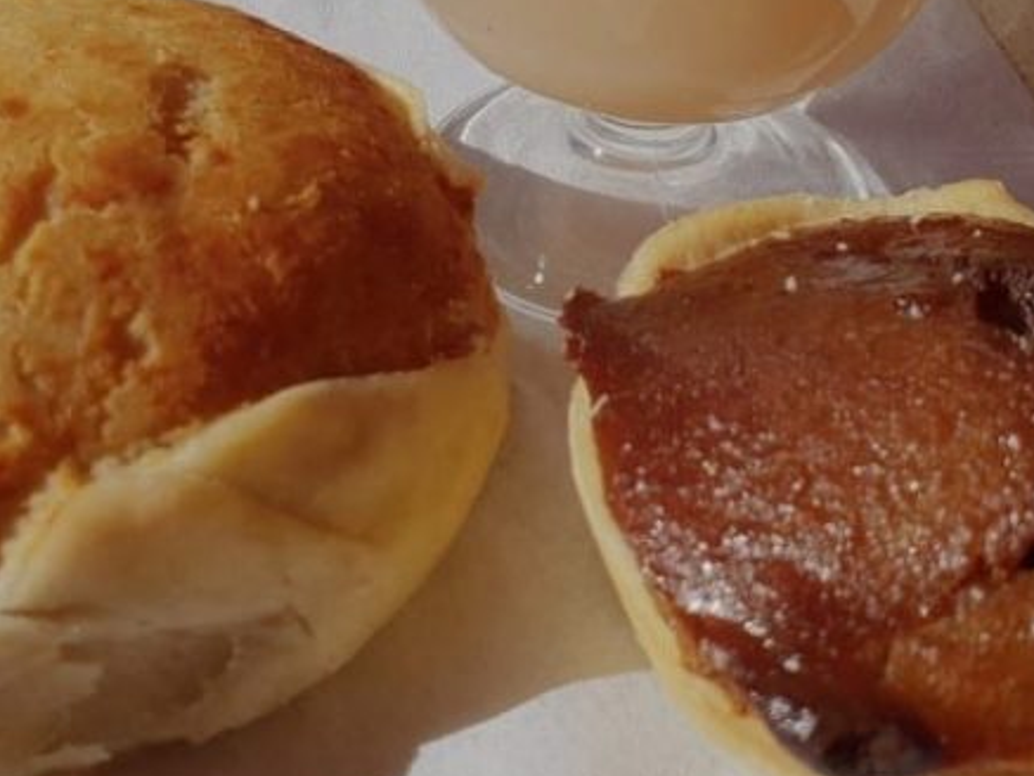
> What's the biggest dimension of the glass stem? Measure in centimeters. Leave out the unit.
1.6
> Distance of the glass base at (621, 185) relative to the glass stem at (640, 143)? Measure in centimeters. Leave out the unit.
0.8
